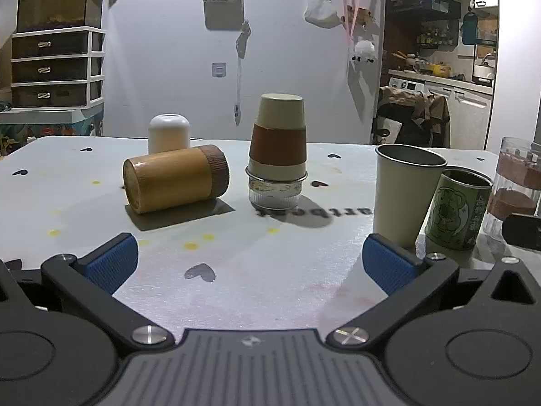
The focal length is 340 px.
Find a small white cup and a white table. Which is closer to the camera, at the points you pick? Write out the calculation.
Small white cup: at (169, 132), depth ≈ 44.9 cm
White table: at (23, 235), depth ≈ 31.4 cm
Depths: 31.4 < 44.9
Closer: white table
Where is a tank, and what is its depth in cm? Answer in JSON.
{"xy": [59, 8], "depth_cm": 98.1}
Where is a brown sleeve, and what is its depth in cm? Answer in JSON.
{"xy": [278, 139], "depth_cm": 41.3}
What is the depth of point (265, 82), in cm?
129.6
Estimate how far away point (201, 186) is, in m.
0.41
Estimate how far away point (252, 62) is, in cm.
127.0
